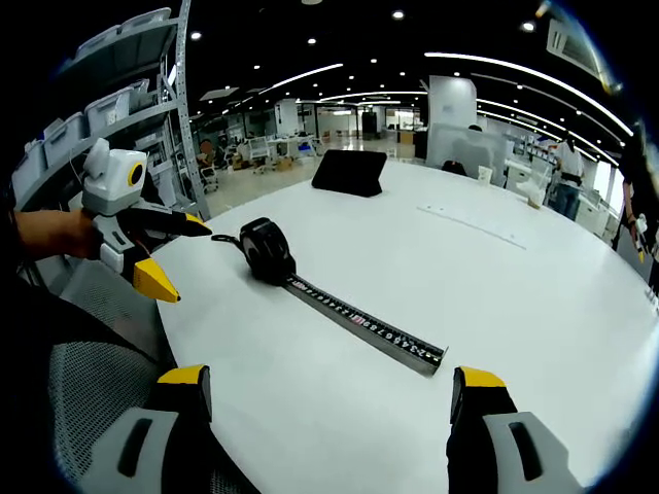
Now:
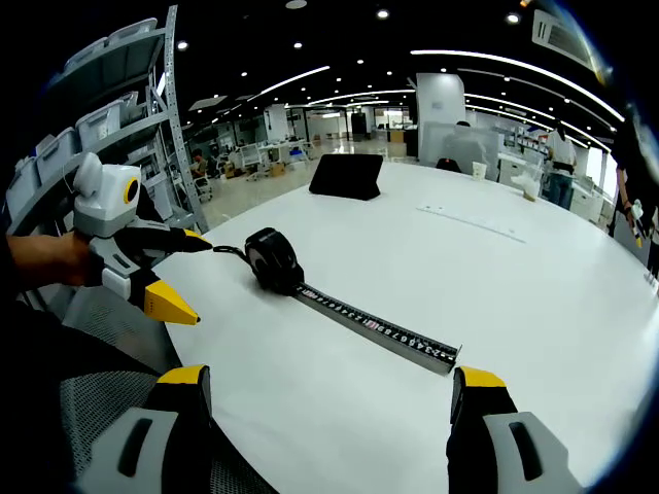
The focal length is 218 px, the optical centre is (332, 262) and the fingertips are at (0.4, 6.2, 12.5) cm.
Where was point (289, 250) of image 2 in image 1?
[282, 240]
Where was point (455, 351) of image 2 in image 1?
[441, 352]
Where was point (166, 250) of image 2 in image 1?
[167, 232]
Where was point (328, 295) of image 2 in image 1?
[318, 288]
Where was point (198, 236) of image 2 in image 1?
[198, 221]
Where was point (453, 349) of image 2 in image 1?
[439, 350]
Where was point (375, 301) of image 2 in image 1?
[367, 297]
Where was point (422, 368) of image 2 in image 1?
[407, 368]
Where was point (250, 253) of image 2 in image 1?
[244, 242]
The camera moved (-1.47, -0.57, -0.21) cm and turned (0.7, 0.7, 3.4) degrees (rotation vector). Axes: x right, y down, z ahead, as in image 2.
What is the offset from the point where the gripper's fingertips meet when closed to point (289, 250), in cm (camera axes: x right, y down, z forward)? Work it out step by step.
In image 1: (282, 240)
Lens distortion: too large to triangulate
Depth by eye ≈ 29.4 cm
Right of the camera = (x − centre x) × depth / focal length = (289 − 332) × 29.4 / 218 = -5.8 cm
Down from the camera = (y − centre y) × depth / focal length = (250 − 262) × 29.4 / 218 = -1.6 cm
From the fingertips = (right, down, depth) − fingertips = (-5.8, -1.6, 29.4) − (0.4, 6.2, 12.5) = (-6.2, -7.8, 16.9) cm
Between the fingers? no
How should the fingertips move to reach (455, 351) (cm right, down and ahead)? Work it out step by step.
In image 1: (441, 352)
Lens distortion: too large to triangulate
Depth by eye ≈ 18.8 cm
Right of the camera ≈ 12.8 cm
Down from the camera ≈ 9.3 cm
From the fingertips = (right, down, depth) − fingertips = (12.8, 9.3, 18.8) − (0.4, 6.2, 12.5) = (12.4, 3.1, 6.3) cm
Between the fingers? no
